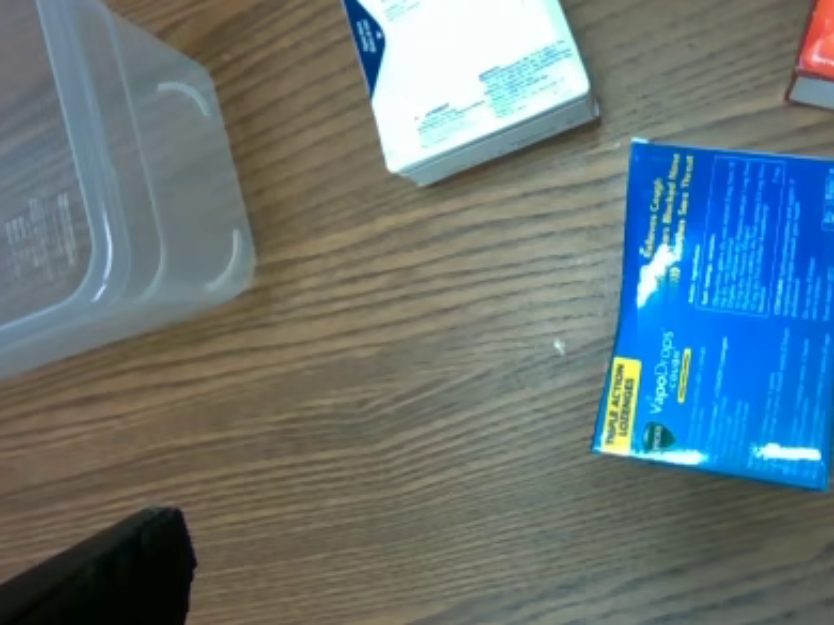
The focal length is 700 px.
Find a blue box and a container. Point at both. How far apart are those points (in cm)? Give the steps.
Blue box: at (747, 221), depth ≈ 23.4 cm
Container: at (39, 212), depth ≈ 33.6 cm
Offset in the image plane ≈ 31.0 cm
Depth offset = 33.6 − 23.4 = 10.2 cm
Straight-line distance = √(offset in the image plane² + depth offset²) = √(31.0² + 10.2²) = 32.6 cm
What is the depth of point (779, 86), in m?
0.26
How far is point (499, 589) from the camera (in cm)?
28.2
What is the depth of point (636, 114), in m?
0.27
